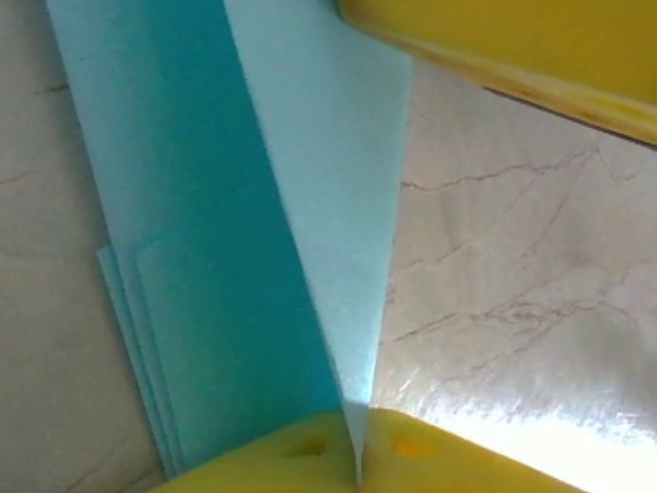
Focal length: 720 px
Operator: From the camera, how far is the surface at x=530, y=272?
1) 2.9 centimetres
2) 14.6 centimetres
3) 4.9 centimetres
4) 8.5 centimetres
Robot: 2
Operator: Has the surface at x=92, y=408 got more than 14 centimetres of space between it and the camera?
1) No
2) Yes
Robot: 1
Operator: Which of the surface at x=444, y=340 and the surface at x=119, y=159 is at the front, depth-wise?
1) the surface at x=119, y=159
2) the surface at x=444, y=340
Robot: 1
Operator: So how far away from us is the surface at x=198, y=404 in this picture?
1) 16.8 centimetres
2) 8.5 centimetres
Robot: 2
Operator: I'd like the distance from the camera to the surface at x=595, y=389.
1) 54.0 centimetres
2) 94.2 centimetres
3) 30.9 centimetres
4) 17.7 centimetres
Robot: 4
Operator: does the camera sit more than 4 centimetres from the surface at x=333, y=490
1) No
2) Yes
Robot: 2
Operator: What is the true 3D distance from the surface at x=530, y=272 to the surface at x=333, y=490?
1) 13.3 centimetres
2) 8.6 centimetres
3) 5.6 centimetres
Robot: 2
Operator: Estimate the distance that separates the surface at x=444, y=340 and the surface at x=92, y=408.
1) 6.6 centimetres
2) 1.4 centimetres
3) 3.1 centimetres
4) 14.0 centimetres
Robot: 1
